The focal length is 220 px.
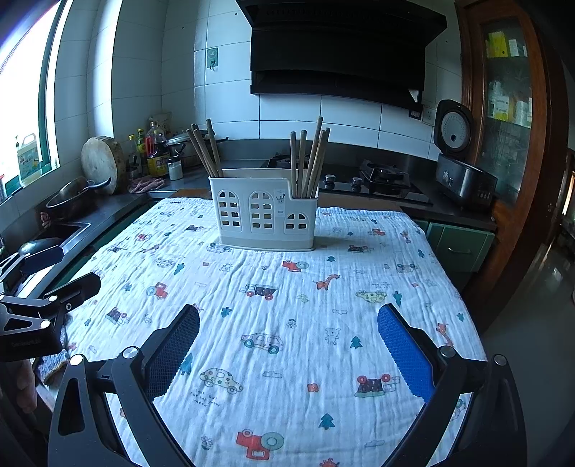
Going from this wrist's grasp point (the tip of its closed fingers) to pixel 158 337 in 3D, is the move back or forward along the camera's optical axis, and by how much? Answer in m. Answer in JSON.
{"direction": "back", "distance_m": 0.059}

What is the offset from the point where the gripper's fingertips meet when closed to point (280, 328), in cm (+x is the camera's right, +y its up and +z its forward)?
(-0.9, -7.3, 14.6)

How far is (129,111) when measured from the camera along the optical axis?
2.599ft

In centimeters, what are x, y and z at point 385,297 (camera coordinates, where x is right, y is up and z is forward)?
(15.6, -8.3, 31.7)

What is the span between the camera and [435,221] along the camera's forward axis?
69.7 cm

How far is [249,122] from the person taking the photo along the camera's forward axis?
108.3cm

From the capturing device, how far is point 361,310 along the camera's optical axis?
29.9cm

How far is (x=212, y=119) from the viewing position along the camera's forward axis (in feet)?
3.55

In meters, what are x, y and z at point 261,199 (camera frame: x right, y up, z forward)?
(-0.044, 0.077, 0.370)

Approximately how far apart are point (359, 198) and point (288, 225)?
385 millimetres

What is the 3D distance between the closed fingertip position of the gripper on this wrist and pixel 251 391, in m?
0.15

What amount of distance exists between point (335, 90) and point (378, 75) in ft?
0.80

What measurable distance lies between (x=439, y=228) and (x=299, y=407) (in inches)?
30.78

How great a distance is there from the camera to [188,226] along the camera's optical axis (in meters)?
0.50

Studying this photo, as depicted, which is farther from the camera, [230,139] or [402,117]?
[230,139]

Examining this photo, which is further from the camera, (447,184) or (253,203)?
(447,184)

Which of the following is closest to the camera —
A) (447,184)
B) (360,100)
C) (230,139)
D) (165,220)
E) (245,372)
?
(245,372)

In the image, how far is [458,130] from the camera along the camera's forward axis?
2.527 feet

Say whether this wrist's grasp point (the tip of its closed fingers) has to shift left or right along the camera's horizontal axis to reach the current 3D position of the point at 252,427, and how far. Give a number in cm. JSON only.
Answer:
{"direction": "left", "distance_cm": 3.5}

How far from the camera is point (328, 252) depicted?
425mm

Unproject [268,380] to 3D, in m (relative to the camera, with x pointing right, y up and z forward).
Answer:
(-0.020, -0.151, 0.212)

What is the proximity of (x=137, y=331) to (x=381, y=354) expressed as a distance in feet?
1.10

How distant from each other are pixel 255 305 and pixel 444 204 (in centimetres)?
88.1

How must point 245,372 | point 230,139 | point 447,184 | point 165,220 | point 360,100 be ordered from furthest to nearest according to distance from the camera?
point 230,139 > point 360,100 > point 447,184 > point 165,220 > point 245,372

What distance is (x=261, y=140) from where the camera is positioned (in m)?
1.11

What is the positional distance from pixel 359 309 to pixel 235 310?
0.18 metres
